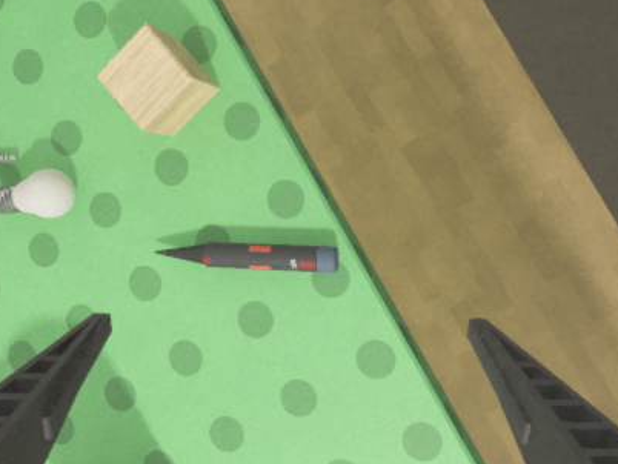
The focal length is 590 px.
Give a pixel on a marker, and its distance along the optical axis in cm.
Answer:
(260, 257), 32.0 cm

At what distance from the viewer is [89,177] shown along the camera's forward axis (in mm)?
357

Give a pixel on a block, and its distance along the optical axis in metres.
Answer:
[157,82], 0.299 metres

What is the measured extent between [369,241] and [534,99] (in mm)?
428

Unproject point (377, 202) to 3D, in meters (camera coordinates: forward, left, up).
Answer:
(1.222, -0.142, 0.063)

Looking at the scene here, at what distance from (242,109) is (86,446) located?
232 mm

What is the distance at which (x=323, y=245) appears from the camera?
32.6 centimetres

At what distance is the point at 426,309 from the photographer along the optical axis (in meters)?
1.217

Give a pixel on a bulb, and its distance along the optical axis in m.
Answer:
(36, 195), 0.333 m

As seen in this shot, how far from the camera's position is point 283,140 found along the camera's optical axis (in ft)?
1.072

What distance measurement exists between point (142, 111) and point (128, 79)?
0.060ft

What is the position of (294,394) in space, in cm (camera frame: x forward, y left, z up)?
(33.8, 0.8, -9.2)

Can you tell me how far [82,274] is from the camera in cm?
36.4

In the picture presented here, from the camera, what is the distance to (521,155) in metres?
1.149

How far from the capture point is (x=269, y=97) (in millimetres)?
334

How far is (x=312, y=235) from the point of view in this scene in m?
0.327
